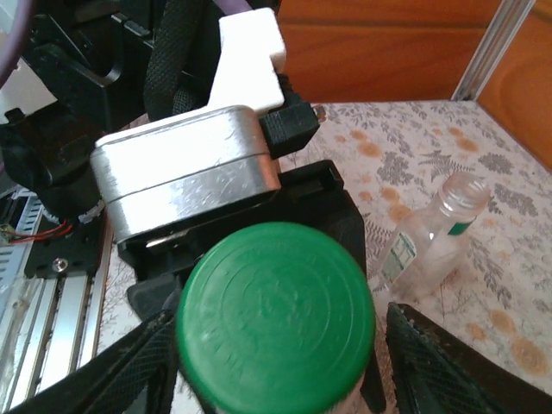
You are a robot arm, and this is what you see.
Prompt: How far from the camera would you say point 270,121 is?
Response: about 9 cm

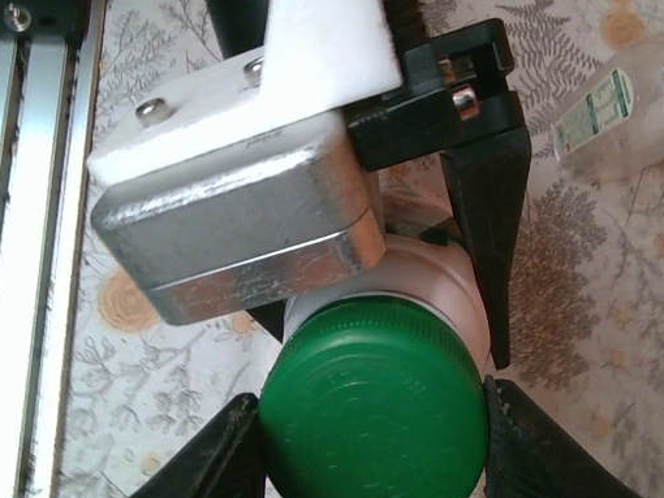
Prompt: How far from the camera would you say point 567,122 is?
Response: about 33 cm

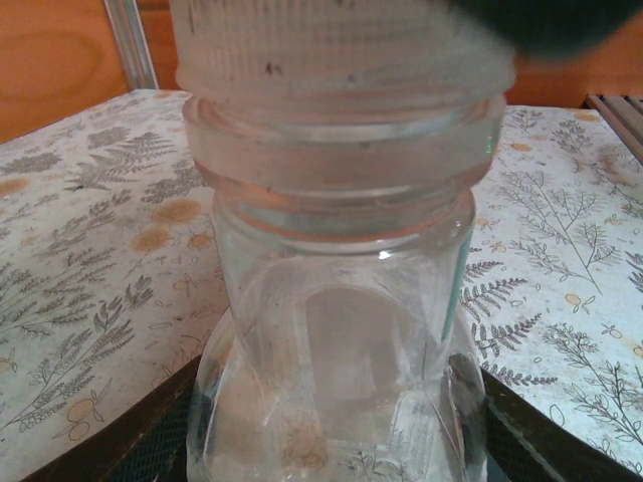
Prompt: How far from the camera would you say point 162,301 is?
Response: about 24 cm

